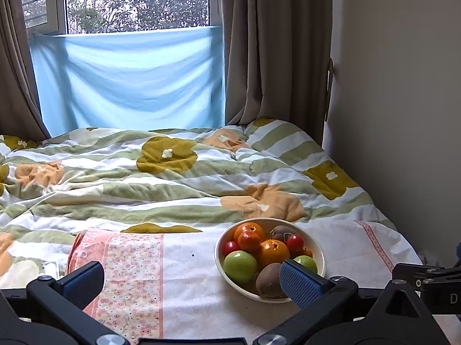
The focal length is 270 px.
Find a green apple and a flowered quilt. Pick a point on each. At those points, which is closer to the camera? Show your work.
Green apple: at (239, 264), depth ≈ 41.4 cm
Flowered quilt: at (21, 203), depth ≈ 92.7 cm
Depths: 41.4 < 92.7
Closer: green apple
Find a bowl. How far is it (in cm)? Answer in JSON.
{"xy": [268, 223], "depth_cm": 52.3}
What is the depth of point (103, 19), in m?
1.273
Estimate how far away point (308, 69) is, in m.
1.313
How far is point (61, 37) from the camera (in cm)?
125.9
